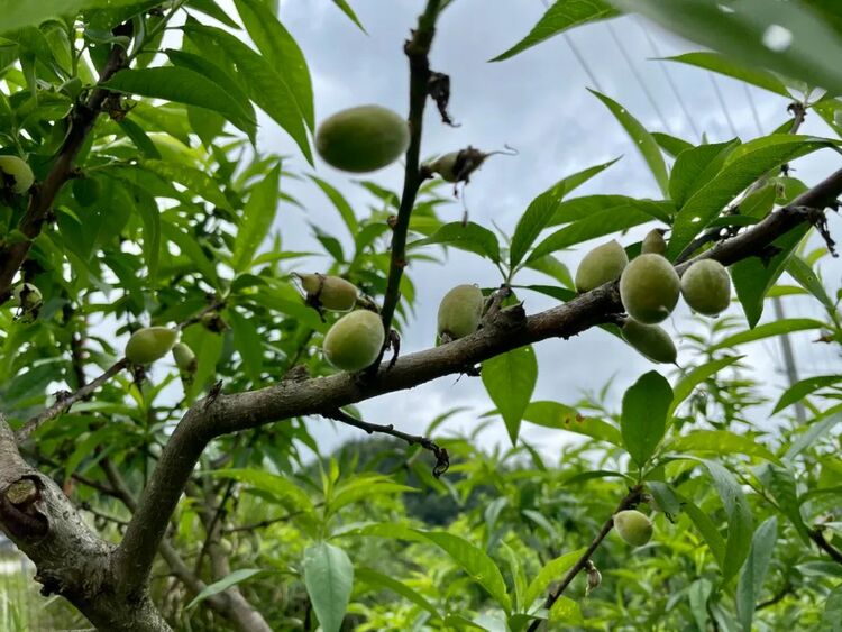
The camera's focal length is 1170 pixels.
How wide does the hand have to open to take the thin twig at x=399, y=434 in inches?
0.1
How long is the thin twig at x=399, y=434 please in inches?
2.1
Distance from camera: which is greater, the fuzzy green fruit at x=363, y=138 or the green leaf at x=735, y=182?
green leaf
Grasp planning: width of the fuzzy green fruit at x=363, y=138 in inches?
0.8
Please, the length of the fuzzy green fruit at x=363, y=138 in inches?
1.2
